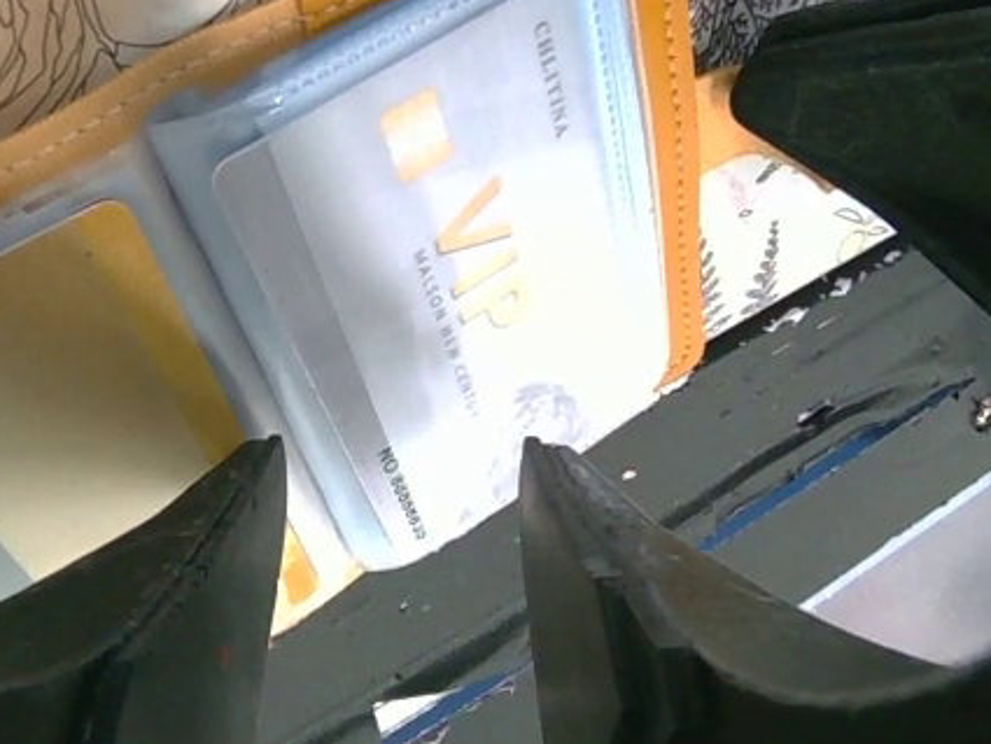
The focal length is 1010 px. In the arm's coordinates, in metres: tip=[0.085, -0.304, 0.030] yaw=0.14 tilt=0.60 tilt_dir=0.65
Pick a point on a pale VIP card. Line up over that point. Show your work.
Pale VIP card: at (413, 206)
Where the gripper would land: (381, 435)
Gap right in the image ≈ 0.005 m
Gap up in the image ≈ 0.039 m
Image right, in the arm's axes = (cos(yaw), sin(yaw)) = (cos(0.14), sin(0.14)) = (0.990, 0.140)
Image up, in the arm's axes = (-sin(yaw), cos(yaw)) = (-0.140, 0.990)
Move = gap right × image right + gap up × image up = 0.005 × (0.990, 0.140) + 0.039 × (-0.140, 0.990) = (-0.001, 0.039) m
Target = tip + move = (0.085, -0.304) + (-0.001, 0.039) = (0.084, -0.265) m
Distance to move = √((-0.001)² + 0.039²) = 0.039 m
Lined up before moving (within 0.02 m)? 0.039 ≥ 0.02, so no
